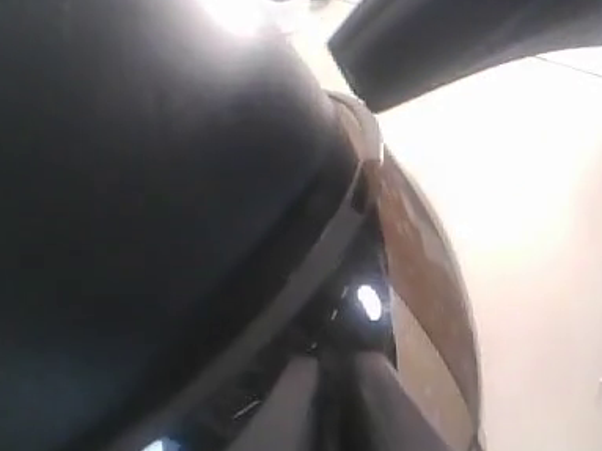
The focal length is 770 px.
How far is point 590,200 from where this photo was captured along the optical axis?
0.723 metres

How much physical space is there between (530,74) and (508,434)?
0.448 m

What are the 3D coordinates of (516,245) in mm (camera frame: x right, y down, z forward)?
(193, 18, 683)

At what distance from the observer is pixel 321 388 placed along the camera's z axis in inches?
4.03

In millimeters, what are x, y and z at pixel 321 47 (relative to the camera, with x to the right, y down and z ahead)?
(23, -200, 872)

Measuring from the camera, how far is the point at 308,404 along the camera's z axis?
0.096 meters

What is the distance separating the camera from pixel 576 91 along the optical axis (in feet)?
2.736

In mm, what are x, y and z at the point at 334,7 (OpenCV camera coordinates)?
(40, -260, 925)

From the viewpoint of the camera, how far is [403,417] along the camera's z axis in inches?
3.63

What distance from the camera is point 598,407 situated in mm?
576

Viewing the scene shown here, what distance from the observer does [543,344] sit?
2.008 ft

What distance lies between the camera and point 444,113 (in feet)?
2.638

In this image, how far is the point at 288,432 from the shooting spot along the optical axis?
0.088 m

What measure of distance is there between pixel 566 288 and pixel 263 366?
0.567 meters
